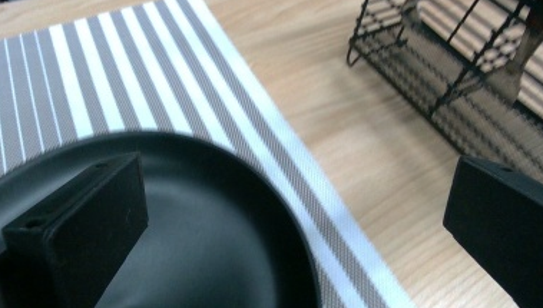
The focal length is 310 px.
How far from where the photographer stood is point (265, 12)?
32.8 centimetres

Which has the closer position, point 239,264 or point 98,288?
point 98,288

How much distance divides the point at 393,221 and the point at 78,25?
1.091 ft

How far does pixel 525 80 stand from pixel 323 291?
0.899ft

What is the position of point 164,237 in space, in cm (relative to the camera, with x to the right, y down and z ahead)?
(-6.7, 5.2, 19.4)

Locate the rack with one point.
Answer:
(464, 62)

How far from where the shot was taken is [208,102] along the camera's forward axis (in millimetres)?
258

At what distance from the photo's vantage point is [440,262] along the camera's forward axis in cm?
20.1

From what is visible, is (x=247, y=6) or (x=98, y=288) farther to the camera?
(x=247, y=6)

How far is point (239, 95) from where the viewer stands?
264mm

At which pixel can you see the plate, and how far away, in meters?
[198,234], 0.195 meters

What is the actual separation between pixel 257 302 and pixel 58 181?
0.486ft

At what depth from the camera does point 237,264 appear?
18.6 cm

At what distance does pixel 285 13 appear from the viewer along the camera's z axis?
0.329m

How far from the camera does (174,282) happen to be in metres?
0.181

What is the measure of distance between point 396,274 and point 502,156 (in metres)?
0.137

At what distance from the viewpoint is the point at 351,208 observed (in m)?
0.218

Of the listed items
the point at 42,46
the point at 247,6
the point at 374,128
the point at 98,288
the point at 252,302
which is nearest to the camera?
the point at 98,288

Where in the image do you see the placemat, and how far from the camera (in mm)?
(69,75), 264 mm

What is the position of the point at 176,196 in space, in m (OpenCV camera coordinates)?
(-0.063, 0.029, 0.206)
